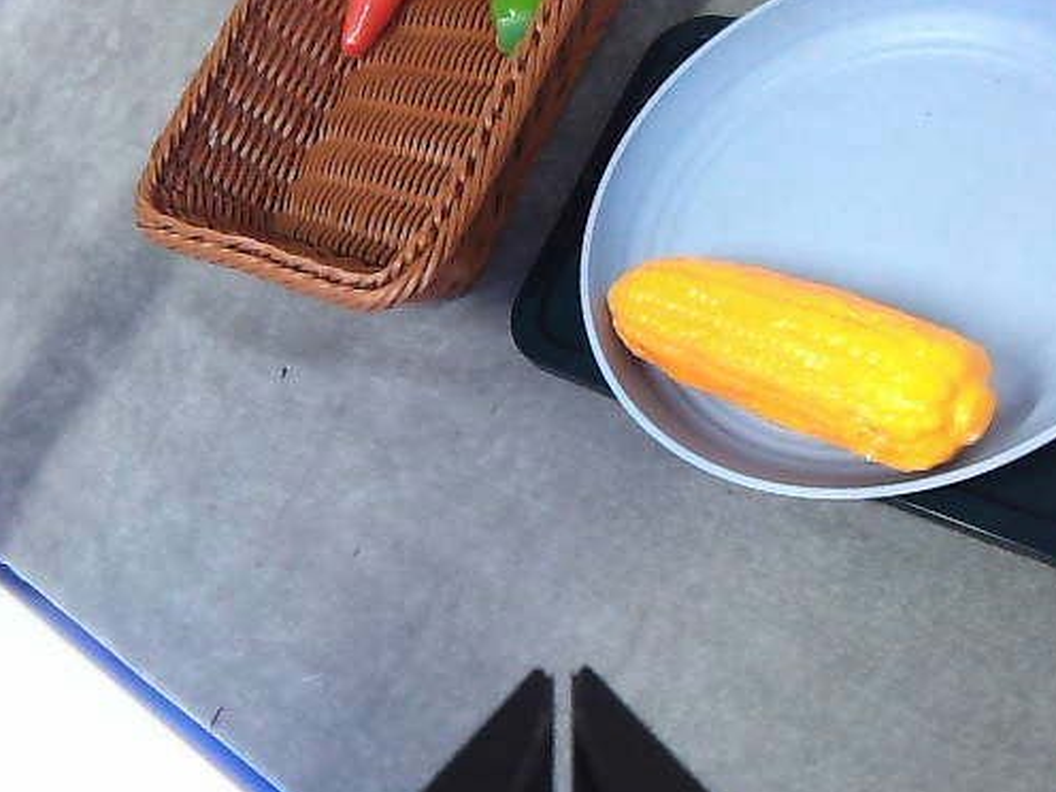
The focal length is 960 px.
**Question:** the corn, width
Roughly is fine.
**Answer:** 4 cm

